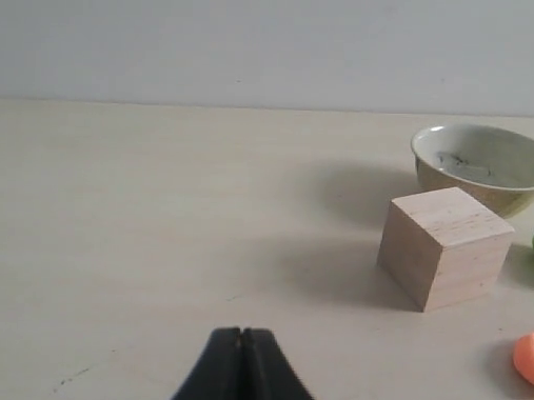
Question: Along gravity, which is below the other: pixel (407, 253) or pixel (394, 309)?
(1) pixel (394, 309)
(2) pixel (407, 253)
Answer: (1)

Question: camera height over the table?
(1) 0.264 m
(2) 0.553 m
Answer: (1)

